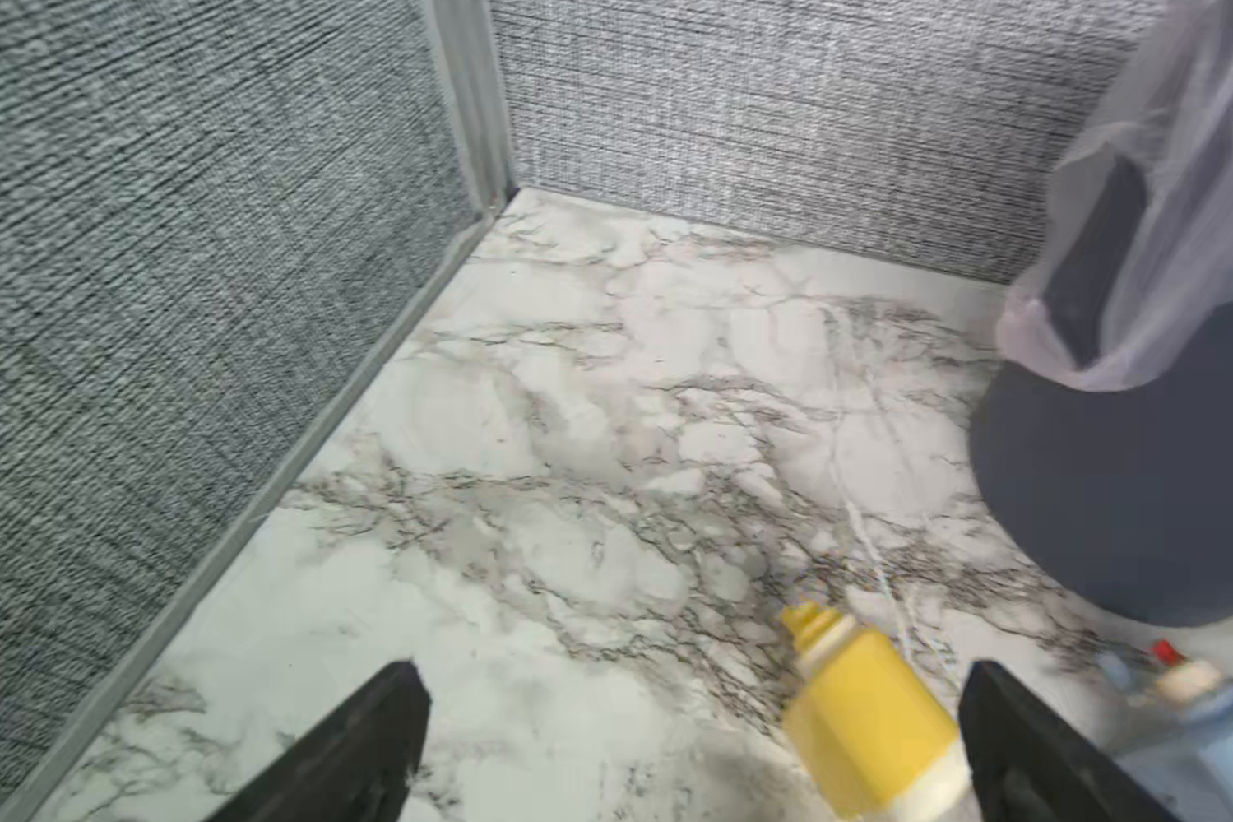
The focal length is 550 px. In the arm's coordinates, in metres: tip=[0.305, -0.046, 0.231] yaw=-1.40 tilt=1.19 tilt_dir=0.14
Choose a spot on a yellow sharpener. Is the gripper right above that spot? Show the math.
Yellow sharpener: pixel (871, 726)
Spot straight below the gripper: (645, 814)
Gap right in the image ≈ 0.086 m
Gap up in the image ≈ 0.021 m
Image right, in the arm's axes = (cos(yaw), sin(yaw)) = (cos(-1.40), sin(-1.40)) = (0.170, -0.985)
Image up, in the arm's axes = (-sin(yaw), cos(yaw)) = (0.985, 0.170)
Move = gap right × image right + gap up × image up = 0.086 × (0.170, -0.985) + 0.021 × (0.985, 0.170) = (0.035, -0.081) m
New position = tip + move = (0.305, -0.046) + (0.035, -0.081) = (0.340, -0.127) m
Distance to move = √(0.035² + (-0.081)²) = 0.088 m
Lined up (within 0.02 m)? 0.088 ≥ 0.02, so no
